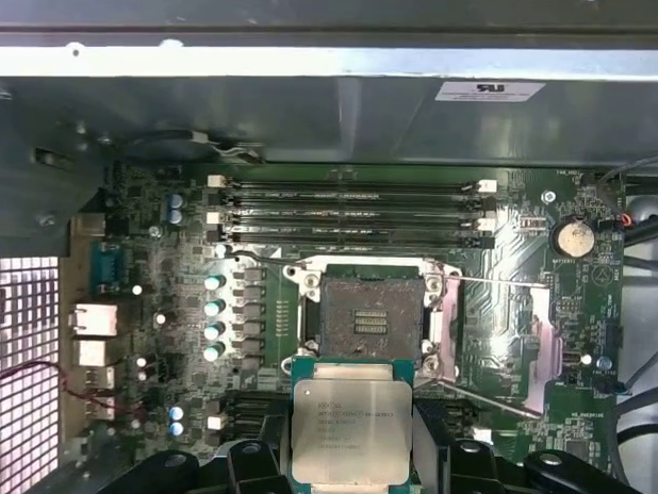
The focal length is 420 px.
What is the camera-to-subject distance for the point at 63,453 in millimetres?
219

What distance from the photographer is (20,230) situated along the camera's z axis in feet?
0.576

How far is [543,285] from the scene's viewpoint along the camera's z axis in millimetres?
243

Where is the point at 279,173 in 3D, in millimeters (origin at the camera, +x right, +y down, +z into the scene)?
(-29, -43, 248)

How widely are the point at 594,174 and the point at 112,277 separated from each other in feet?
0.936

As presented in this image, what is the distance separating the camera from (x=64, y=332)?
0.219 metres

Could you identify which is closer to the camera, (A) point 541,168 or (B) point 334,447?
(B) point 334,447

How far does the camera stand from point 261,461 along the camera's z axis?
10.2 cm

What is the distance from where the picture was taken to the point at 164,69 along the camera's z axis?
0.099m

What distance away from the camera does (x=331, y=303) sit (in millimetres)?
244

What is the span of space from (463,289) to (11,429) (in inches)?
9.26

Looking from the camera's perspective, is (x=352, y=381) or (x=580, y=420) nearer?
(x=352, y=381)

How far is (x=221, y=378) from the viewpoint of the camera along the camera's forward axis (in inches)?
9.86

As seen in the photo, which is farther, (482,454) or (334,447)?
(334,447)

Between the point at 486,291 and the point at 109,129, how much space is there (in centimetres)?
21.3

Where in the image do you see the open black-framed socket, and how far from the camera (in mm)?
[365,316], 244 mm

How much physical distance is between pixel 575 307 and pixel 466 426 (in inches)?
3.66

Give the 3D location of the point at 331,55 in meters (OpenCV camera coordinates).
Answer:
(0.001, -0.044, 0.097)
